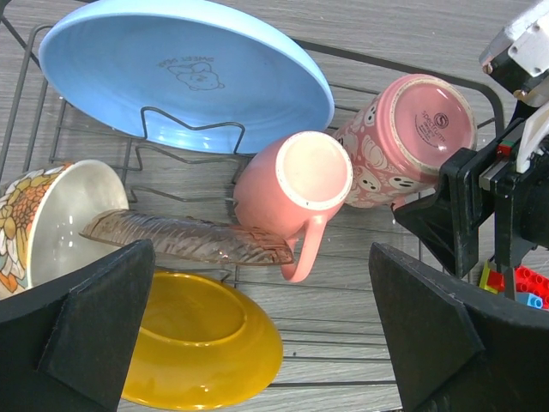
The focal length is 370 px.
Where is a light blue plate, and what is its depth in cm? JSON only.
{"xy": [182, 56], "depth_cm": 24.9}
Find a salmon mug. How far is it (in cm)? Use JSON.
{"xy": [295, 179], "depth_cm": 25.5}
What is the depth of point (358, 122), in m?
0.303
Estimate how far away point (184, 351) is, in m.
0.217
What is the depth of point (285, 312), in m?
0.361
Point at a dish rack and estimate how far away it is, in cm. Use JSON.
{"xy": [328, 341], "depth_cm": 36.5}
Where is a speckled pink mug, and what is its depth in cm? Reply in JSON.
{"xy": [404, 135], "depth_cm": 27.0}
